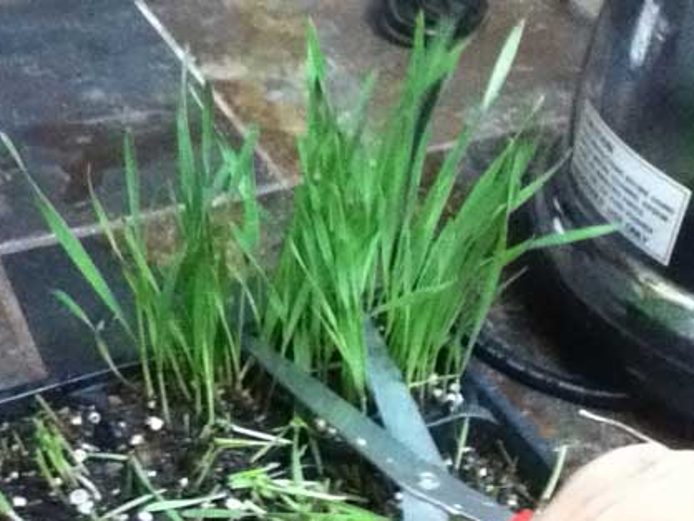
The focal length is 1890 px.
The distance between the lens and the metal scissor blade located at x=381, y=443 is fifty-three centimetres.
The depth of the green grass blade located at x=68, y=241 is fifty-five centimetres.
